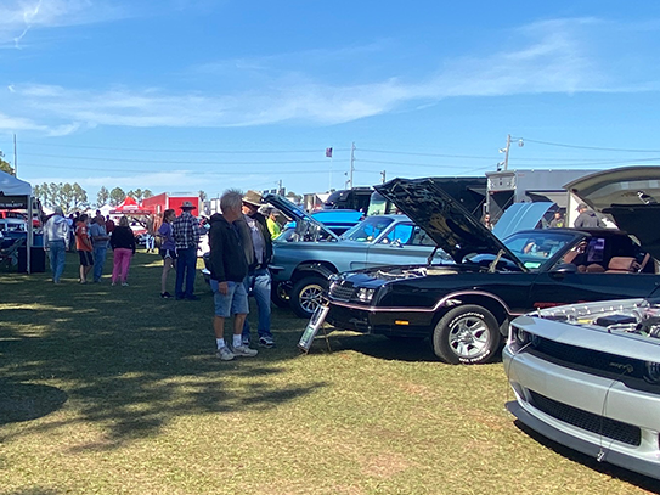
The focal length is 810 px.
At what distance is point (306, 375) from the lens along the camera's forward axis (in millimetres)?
7258

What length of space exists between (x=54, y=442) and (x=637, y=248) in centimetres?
622

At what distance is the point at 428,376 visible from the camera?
7.42 metres

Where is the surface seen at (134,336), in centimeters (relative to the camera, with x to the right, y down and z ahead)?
(-228, 102, 900)

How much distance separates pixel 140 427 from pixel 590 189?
3281 millimetres

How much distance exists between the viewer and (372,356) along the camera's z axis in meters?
8.29

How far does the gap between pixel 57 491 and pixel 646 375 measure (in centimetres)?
302

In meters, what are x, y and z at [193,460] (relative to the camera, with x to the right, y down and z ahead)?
(-0.82, 1.25, 4.61)

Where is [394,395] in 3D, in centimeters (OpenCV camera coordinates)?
(45, 118, 657)

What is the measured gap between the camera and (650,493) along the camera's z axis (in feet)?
15.2

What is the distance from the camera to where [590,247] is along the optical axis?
881cm

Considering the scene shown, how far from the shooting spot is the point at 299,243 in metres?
11.5

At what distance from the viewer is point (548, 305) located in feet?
26.9

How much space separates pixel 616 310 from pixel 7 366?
4935 mm

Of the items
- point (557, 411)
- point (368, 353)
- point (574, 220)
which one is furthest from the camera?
point (574, 220)

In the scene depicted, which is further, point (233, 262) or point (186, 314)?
point (186, 314)

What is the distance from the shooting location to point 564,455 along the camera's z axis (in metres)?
5.18

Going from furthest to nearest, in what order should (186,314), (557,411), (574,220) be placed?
(574,220), (186,314), (557,411)

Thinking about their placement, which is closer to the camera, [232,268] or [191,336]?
[232,268]

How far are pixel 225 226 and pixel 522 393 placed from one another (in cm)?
348

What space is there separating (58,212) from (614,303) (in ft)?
38.8

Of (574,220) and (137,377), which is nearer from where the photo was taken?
(137,377)

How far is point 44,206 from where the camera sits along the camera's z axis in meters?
23.4
